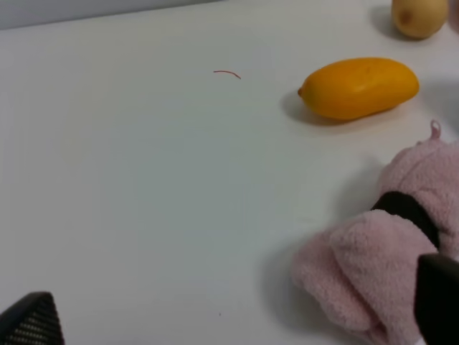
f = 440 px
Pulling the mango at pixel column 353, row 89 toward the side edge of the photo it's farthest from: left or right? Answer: Left.
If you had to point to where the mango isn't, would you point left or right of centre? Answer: Left.
